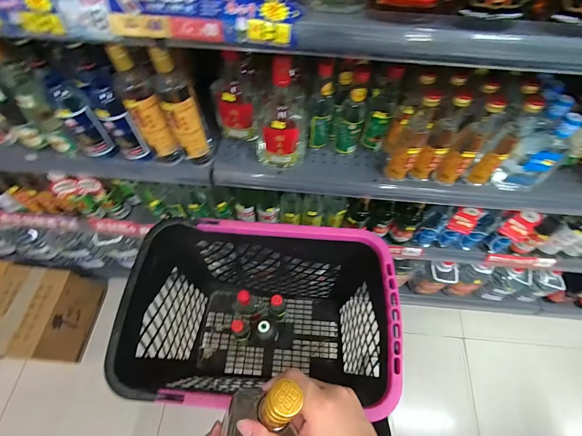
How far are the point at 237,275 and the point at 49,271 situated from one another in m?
0.706

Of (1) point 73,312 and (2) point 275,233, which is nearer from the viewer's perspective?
(2) point 275,233

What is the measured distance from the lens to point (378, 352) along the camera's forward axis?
0.677 meters

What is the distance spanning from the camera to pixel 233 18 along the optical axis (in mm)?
392

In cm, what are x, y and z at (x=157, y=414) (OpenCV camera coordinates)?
(-47.6, 69.9, 110.7)

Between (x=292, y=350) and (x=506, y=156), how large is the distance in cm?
78.1

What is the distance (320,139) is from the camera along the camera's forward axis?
2.254 feet

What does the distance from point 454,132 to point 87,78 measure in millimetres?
669

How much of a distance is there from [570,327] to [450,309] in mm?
485

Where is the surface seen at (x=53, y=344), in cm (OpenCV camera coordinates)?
(-81.5, 43.3, 106.7)

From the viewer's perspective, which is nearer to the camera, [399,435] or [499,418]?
[499,418]

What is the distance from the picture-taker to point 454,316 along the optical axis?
51.96 inches

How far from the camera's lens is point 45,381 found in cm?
129.7

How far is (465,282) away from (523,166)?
2.092ft

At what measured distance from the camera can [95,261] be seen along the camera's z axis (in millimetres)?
1178

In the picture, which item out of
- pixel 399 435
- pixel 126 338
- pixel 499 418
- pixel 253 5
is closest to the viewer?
pixel 253 5

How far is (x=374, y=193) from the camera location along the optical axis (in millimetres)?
785

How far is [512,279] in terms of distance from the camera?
1.074 metres

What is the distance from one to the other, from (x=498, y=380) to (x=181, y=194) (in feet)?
4.339

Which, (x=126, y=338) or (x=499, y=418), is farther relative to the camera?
(x=499, y=418)

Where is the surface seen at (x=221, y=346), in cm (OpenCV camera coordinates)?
(-22.1, 40.8, 98.8)

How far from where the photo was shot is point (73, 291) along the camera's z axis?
3.676 feet

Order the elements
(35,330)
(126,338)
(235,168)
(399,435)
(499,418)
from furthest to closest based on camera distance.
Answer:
1. (399,435)
2. (499,418)
3. (35,330)
4. (235,168)
5. (126,338)
